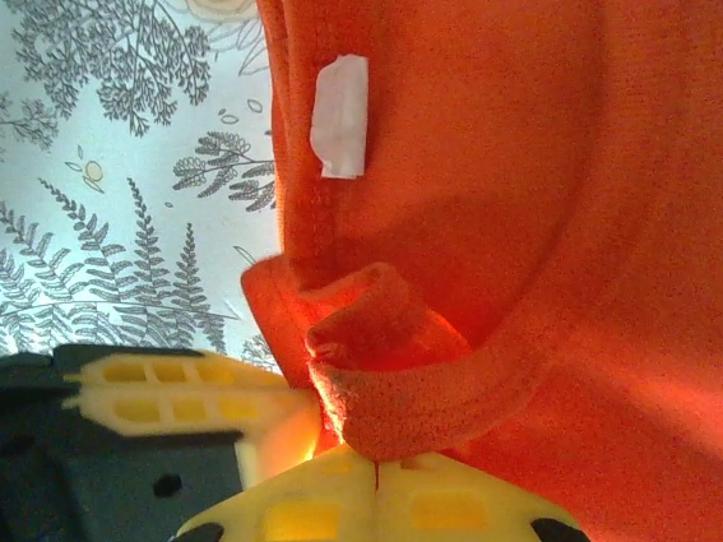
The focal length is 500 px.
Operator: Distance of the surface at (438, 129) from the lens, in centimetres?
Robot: roughly 12.9 centimetres
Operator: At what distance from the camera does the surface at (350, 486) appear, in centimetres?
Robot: roughly 7.2 centimetres
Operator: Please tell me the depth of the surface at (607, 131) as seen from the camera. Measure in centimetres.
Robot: roughly 11.4 centimetres
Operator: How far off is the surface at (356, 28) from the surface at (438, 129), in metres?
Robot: roughly 0.034 metres
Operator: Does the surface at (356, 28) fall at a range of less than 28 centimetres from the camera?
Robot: yes
